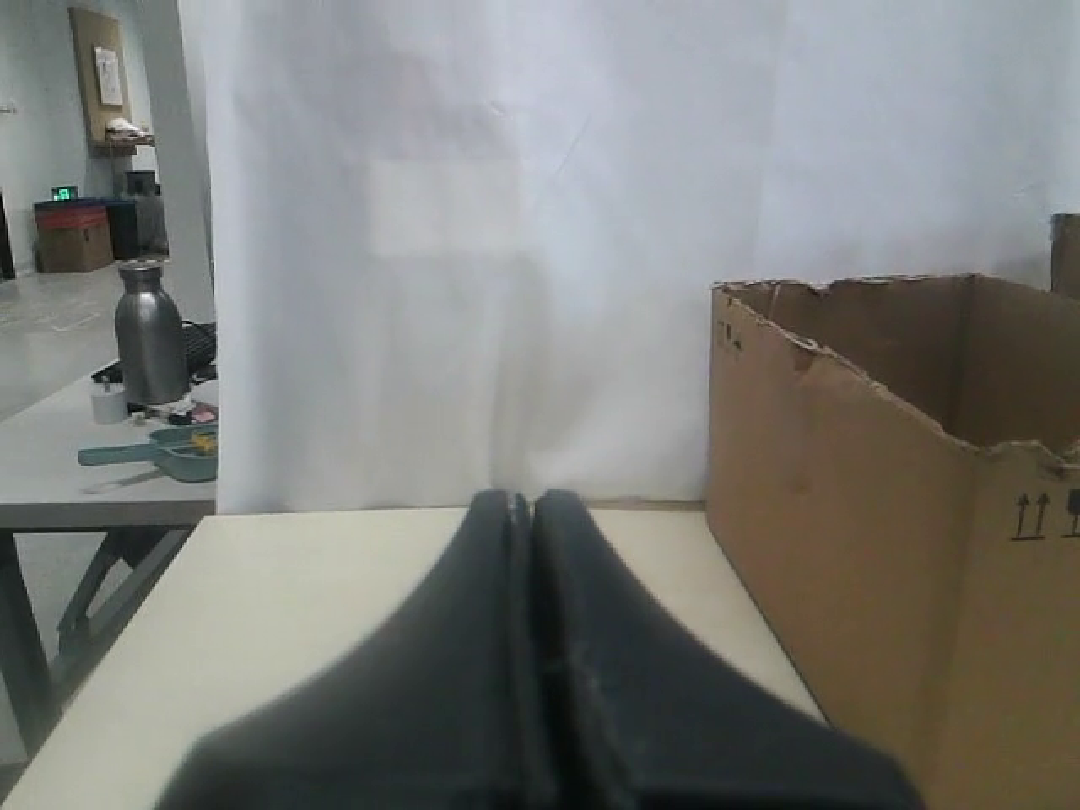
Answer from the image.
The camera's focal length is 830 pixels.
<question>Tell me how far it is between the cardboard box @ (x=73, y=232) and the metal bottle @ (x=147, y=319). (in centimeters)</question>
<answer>~482.7 cm</answer>
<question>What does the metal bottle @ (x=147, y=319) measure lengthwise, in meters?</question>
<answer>close to 0.189 m</answer>
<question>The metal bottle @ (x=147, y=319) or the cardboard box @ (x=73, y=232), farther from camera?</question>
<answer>the cardboard box</answer>
